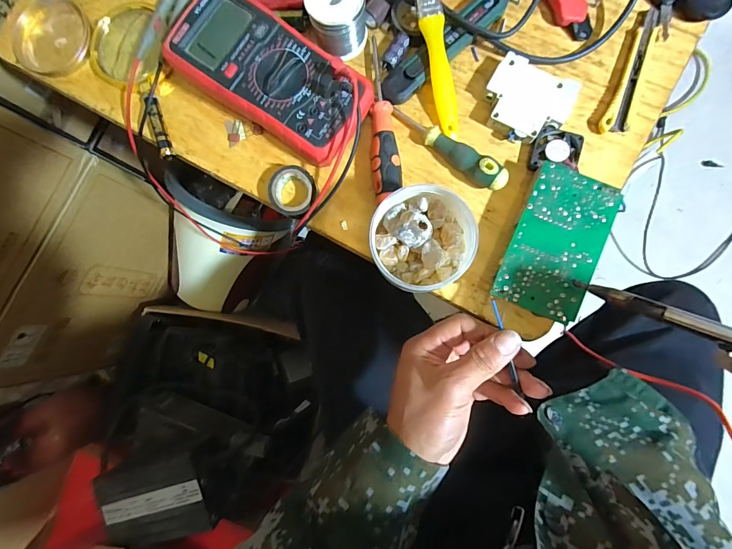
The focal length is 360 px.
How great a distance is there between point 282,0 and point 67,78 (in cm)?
24.5

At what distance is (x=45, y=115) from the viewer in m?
0.539

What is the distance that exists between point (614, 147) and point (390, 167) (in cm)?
20.8

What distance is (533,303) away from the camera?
0.982 feet

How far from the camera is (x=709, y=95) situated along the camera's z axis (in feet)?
2.748

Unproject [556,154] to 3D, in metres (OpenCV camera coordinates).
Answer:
(0.172, -0.108, 0.327)

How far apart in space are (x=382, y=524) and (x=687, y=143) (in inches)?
40.92

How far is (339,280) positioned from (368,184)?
14.6cm

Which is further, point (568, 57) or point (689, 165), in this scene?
point (689, 165)

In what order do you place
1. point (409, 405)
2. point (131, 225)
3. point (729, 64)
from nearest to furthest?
1. point (409, 405)
2. point (131, 225)
3. point (729, 64)

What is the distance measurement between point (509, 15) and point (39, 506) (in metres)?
0.913

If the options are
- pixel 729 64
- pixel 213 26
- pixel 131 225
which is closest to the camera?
pixel 213 26

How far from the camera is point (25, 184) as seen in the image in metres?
0.450

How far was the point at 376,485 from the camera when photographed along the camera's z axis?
26.9 cm

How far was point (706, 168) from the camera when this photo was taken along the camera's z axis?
84.2 centimetres

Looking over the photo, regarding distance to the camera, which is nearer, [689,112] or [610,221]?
[610,221]

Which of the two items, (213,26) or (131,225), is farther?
(131,225)

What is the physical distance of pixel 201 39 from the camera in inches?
12.49

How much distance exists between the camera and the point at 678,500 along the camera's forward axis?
37.2 centimetres

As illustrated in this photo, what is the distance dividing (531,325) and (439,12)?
28.9 cm

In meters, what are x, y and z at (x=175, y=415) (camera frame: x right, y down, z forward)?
(-0.319, 0.234, 0.603)

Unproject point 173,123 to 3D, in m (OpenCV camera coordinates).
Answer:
(-0.198, -0.156, 0.363)

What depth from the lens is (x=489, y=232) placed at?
0.334 meters
